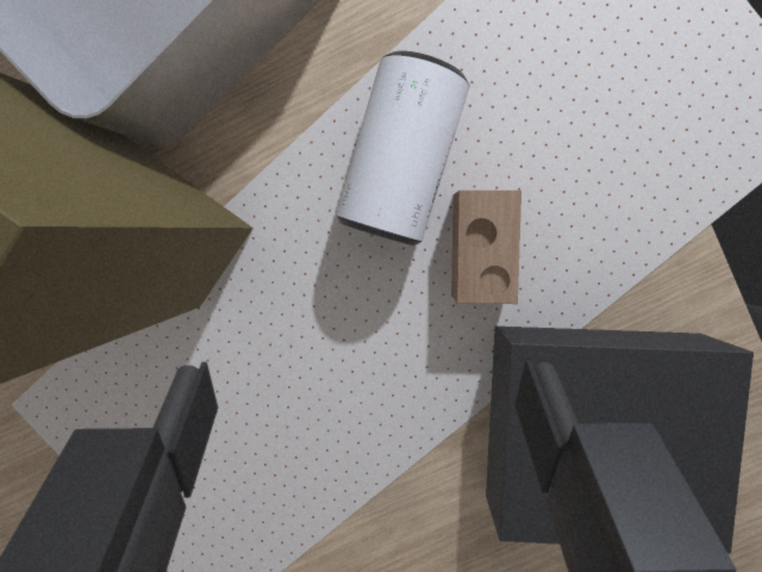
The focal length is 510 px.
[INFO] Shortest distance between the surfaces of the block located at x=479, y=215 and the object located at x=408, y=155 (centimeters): 1.4
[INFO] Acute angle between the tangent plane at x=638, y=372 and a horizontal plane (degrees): 0
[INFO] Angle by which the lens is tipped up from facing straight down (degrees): 7
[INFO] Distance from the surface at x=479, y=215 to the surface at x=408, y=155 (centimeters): 6.6
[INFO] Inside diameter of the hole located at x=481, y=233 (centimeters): 2.2
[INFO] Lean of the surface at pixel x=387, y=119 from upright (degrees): 65
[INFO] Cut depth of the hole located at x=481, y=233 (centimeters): 0.8
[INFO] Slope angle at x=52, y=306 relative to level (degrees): 90
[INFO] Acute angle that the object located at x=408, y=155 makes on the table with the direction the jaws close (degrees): 73
